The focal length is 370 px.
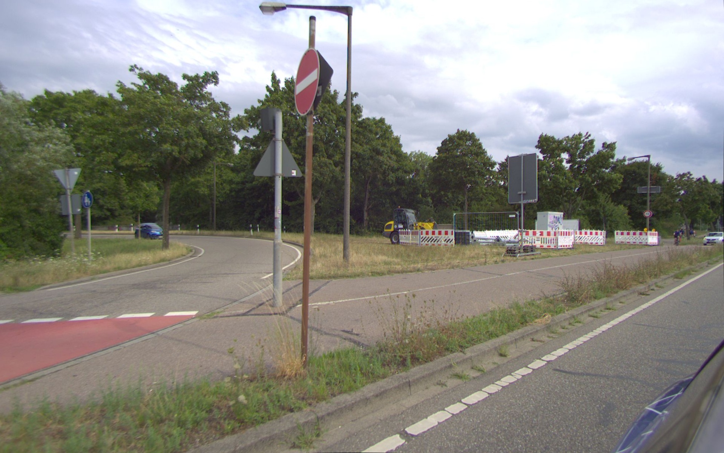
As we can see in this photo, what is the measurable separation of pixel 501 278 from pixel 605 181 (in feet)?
130

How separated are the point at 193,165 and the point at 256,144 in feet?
39.2

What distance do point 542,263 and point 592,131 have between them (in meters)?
35.5

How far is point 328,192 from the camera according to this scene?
5295 cm

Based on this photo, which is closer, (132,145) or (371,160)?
(132,145)

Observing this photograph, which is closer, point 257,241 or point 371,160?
point 257,241

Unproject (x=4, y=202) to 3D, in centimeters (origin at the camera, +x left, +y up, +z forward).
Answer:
(1452, 79, 1541)

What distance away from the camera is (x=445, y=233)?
21.6 metres

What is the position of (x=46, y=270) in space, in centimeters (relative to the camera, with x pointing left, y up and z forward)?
(868, -130, 1046)

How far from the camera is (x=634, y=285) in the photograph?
873 cm

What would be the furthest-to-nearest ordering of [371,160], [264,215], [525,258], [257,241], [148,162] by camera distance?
[264,215] → [371,160] → [257,241] → [148,162] → [525,258]

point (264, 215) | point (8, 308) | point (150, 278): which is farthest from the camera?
point (264, 215)

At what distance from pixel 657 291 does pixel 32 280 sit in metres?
15.5

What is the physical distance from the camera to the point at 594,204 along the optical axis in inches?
1945

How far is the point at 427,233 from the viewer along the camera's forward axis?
875 inches

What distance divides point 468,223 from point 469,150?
25.7 ft

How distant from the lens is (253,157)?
33.9 meters

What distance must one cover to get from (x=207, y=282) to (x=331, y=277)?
3045mm

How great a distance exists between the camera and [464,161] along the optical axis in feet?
131

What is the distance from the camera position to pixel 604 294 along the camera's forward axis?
24.0 ft

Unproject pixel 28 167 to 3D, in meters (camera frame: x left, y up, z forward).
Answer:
(16.39, 2.64, 18.67)

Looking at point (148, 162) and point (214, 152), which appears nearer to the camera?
point (148, 162)

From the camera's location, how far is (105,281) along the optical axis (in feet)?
33.6
